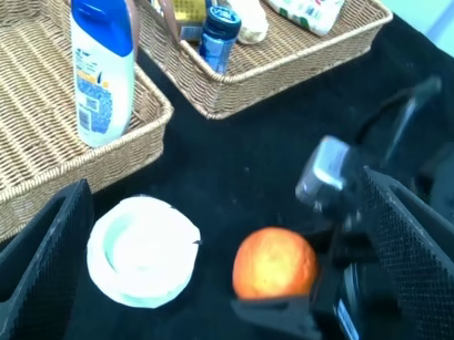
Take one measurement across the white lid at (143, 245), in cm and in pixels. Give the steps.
True size: about 10.4 cm
Endpoints: (124, 304), (159, 199)
Size in pixels = sqrt((159 - 124)^2 + (304 - 199)^2) = 111 px
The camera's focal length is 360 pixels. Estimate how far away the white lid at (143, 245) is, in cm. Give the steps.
Depth = focal length * true size / size in pixels = 360 * 10.4 / 111 = 33.7 cm
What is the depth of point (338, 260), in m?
0.241
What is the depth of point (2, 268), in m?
0.082
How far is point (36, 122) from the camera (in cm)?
40.5
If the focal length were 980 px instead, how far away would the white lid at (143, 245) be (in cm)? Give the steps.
Depth = focal length * true size / size in pixels = 980 * 10.4 / 111 = 91.8 cm
